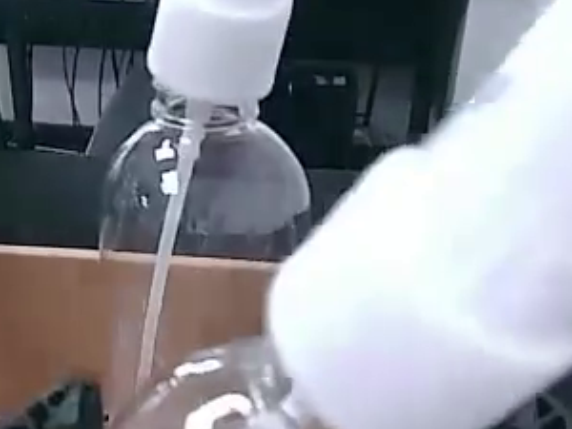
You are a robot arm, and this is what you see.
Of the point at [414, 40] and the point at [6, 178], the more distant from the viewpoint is the point at [414, 40].
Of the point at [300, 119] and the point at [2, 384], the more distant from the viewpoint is the point at [300, 119].
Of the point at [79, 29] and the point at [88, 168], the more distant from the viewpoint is the point at [79, 29].
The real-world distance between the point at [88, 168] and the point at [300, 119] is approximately 1.52 m.
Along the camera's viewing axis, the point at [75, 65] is 1.90 m out.
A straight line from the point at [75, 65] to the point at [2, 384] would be 1.75 m long.
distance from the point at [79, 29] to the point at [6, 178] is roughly 1.06 m
